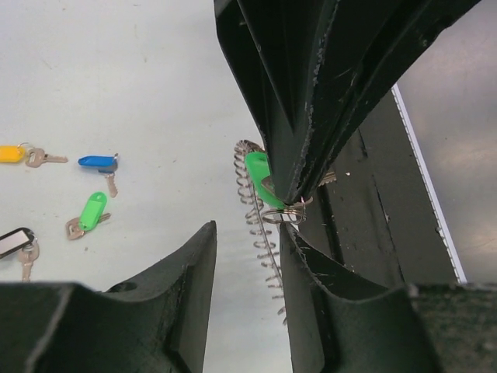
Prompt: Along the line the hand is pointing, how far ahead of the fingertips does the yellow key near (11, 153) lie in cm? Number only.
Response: 19.6

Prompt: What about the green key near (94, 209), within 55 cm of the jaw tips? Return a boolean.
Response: True

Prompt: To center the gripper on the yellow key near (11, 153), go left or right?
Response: left

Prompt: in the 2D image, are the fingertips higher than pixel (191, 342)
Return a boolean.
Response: True

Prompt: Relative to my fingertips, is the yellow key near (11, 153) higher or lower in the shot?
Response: Higher

